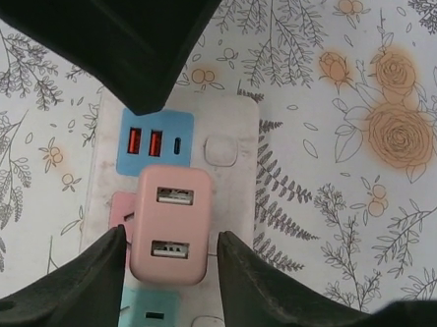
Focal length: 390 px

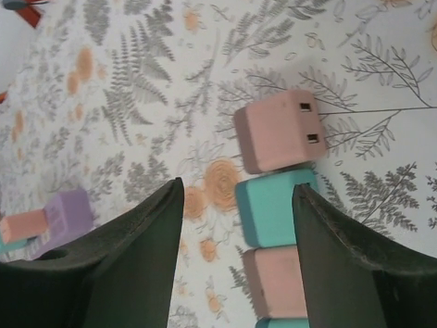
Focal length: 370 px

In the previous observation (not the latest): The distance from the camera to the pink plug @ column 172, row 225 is 12.8 centimetres.
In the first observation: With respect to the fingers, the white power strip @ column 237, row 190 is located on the right.
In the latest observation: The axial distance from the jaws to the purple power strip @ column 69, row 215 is 12.2 centimetres.
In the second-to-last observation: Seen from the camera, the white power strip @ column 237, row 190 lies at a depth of 18.0 centimetres.
